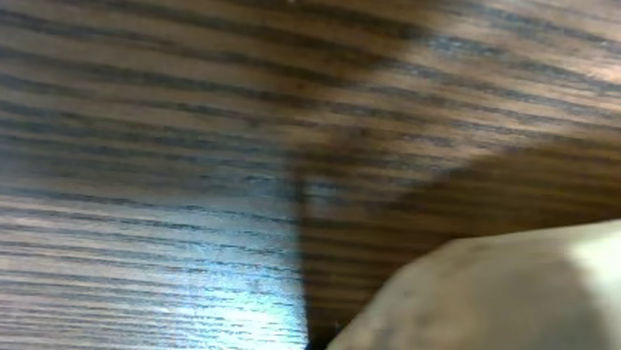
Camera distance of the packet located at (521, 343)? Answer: 7.2 centimetres.
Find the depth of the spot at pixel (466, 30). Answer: 5.3 centimetres.
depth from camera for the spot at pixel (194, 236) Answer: 7.3 centimetres.
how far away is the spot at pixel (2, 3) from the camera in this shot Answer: 5.1 centimetres.
